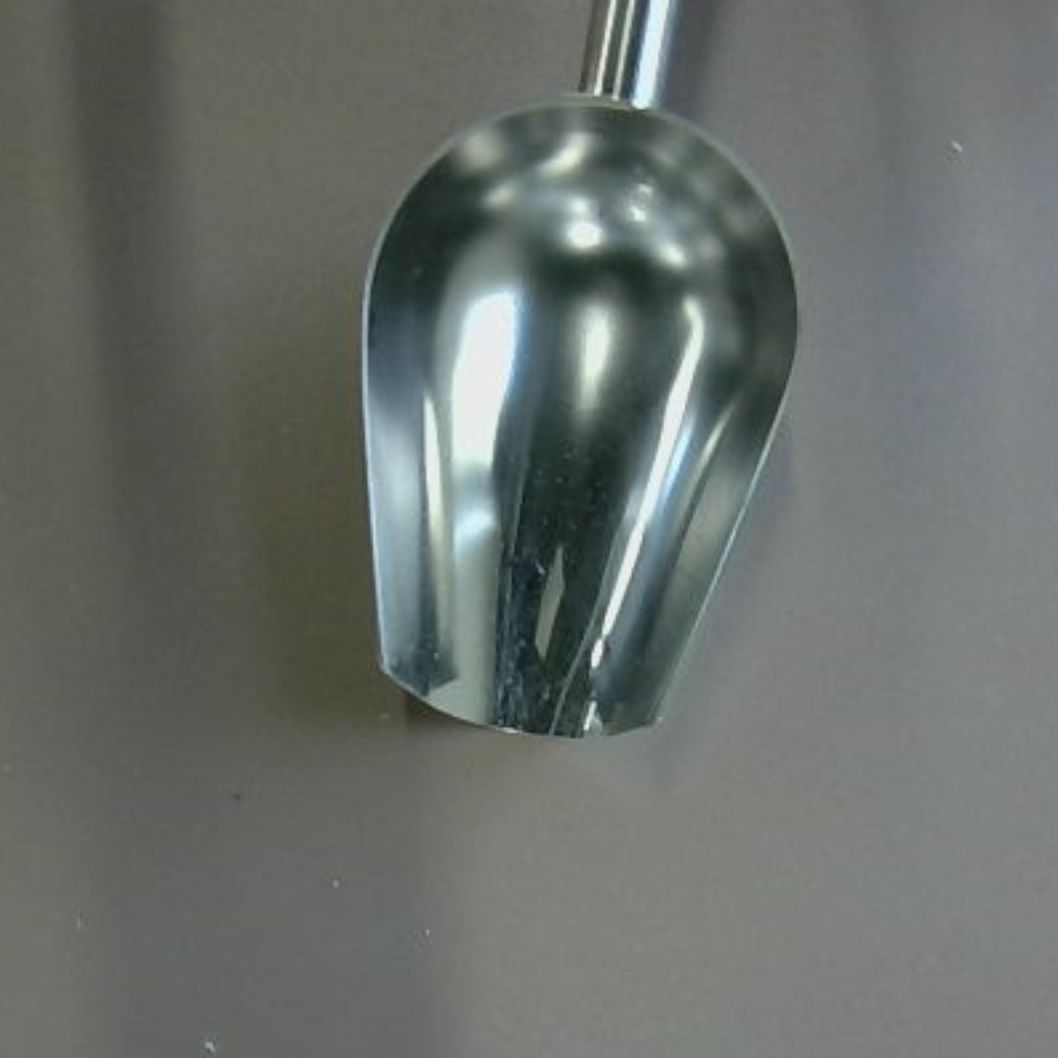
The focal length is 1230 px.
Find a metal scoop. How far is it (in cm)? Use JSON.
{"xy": [576, 313], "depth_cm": 28.5}
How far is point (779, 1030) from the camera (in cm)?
31.1
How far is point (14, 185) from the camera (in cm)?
31.4
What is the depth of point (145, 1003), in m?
0.32
